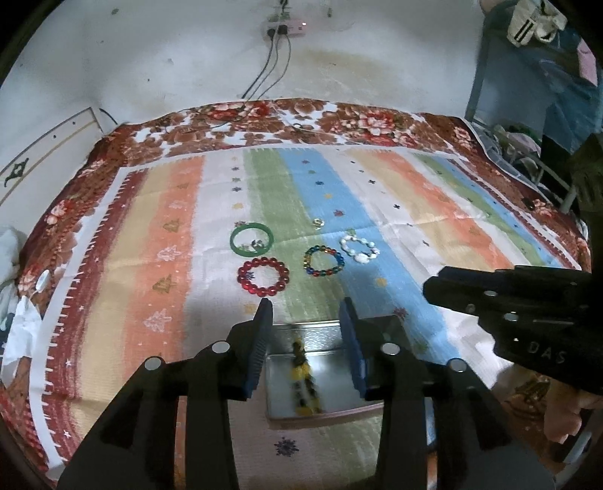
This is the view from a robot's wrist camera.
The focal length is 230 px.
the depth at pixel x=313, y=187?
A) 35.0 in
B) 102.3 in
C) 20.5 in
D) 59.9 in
C)
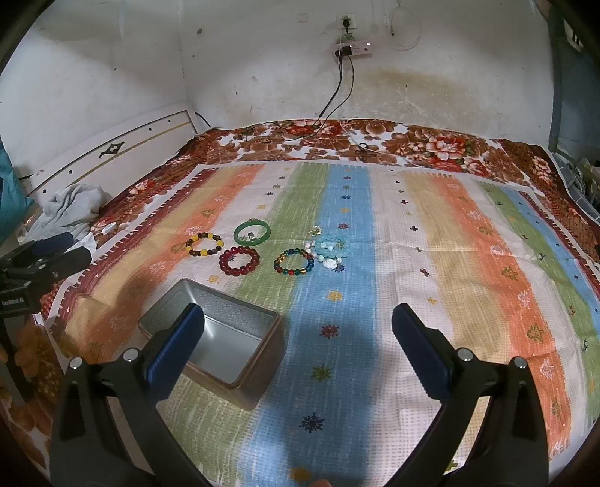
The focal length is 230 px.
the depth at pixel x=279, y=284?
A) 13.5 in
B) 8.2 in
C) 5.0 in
A)
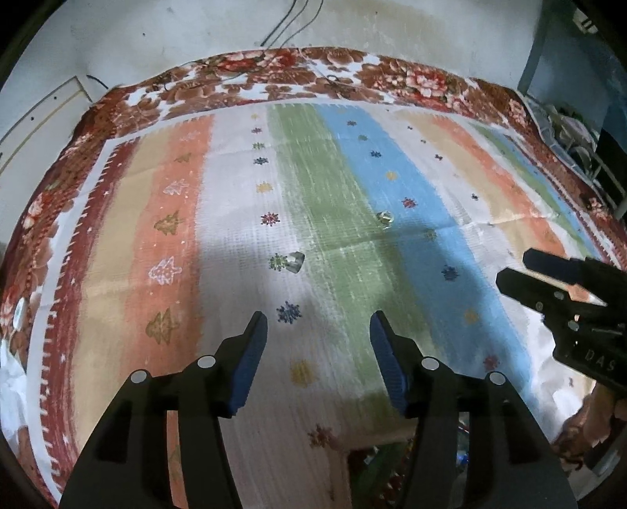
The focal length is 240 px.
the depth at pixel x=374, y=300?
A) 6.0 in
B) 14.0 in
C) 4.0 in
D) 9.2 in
D)
